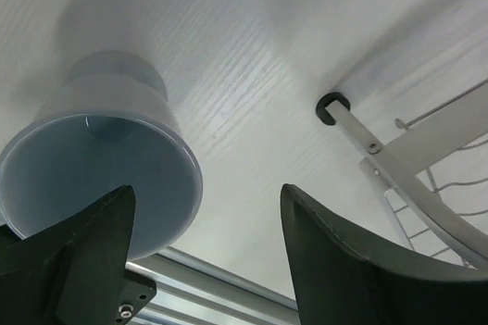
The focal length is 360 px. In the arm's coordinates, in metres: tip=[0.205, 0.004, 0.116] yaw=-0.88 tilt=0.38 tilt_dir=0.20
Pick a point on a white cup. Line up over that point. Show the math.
White cup: at (105, 134)
Going straight down, the gripper lands at: (203, 182)
Error right in the image ~ -0.050 m
Error up in the image ~ -0.018 m (measured parallel to the ground, though from here the point appears above the landing spot)
Image right, in the arm's axes = (cos(yaw), sin(yaw)) = (cos(-0.88), sin(-0.88)) = (0.637, -0.771)
Image up, in the arm's axes = (-sin(yaw), cos(yaw)) = (0.771, 0.637)
Move = error right * image right + error up * image up = -0.050 * (0.637, -0.771) + (-0.018) * (0.771, 0.637) = (-0.046, 0.027) m
Target = tip + move = (0.205, 0.004) + (-0.046, 0.027) = (0.159, 0.031) m
Distance to move = sqrt((-0.046)**2 + 0.027**2) = 0.053 m
Lined up already (within 0.02 m)? 0.053 >= 0.02, so no
